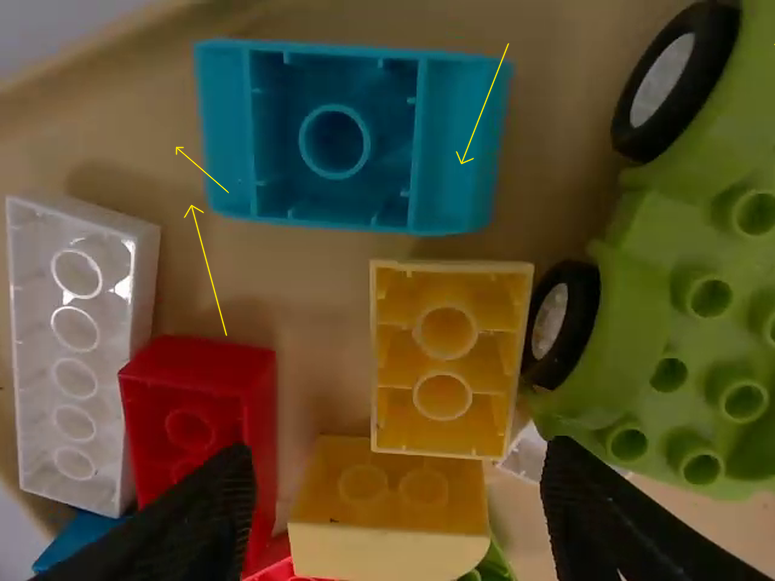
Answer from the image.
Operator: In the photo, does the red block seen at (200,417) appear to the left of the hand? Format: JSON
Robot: {"estimate": true}
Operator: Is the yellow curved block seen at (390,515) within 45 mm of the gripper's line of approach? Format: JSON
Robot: {"estimate": true}
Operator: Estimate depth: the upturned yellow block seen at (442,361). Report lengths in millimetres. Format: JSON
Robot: {"estimate_mm": 105}
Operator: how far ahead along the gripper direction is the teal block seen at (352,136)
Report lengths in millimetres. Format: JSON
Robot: {"estimate_mm": 26}
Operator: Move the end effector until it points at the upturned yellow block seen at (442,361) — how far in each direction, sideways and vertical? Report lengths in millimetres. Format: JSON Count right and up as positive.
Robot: {"right_mm": 9, "up_mm": 13}
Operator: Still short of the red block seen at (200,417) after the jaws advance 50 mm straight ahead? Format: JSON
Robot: {"estimate": false}
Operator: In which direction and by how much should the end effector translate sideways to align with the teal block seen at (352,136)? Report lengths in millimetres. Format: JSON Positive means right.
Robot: {"right_mm": -9}
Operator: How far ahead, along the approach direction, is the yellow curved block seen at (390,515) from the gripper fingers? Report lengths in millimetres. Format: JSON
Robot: {"estimate_mm": 11}
